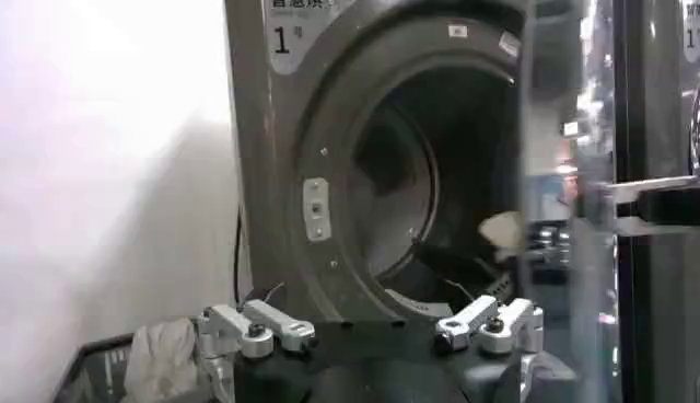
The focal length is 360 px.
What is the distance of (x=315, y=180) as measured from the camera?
0.495 metres

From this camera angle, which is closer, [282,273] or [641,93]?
[282,273]

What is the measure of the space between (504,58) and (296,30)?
0.323m

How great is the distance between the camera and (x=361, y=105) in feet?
1.664

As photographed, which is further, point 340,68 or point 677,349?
point 677,349

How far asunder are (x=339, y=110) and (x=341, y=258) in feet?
0.680

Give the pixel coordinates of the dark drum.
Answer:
(438, 186)

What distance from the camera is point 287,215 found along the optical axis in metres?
0.483

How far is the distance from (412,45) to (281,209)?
0.297 metres

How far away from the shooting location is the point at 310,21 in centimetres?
45.9

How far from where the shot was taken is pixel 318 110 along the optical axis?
1.585ft

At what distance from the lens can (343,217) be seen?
516 mm

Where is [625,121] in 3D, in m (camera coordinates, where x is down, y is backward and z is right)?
(-0.168, -0.709, 0.543)

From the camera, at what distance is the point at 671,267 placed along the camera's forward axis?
0.727 meters

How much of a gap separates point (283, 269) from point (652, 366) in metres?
0.803

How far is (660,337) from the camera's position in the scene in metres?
0.740

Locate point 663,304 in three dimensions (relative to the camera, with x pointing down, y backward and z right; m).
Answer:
(0.202, -0.733, 0.639)
